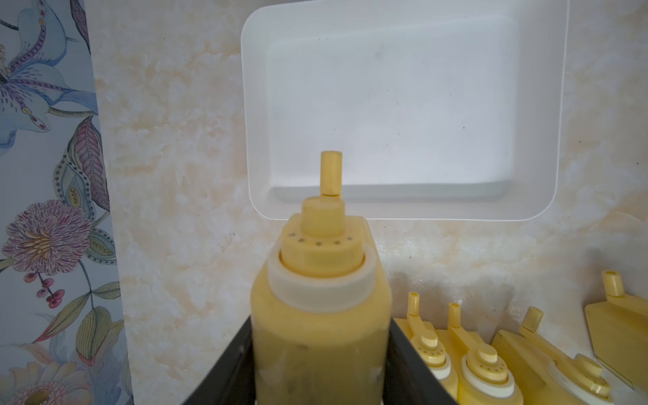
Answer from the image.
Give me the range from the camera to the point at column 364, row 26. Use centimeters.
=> 23.0 centimeters
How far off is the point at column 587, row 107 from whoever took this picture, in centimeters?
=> 21.0 centimeters
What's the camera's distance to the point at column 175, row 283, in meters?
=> 0.298 meters
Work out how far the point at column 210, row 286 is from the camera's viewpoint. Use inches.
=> 11.4 inches
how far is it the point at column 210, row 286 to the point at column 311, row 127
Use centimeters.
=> 22.5 centimeters
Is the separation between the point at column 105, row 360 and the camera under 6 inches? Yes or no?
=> no
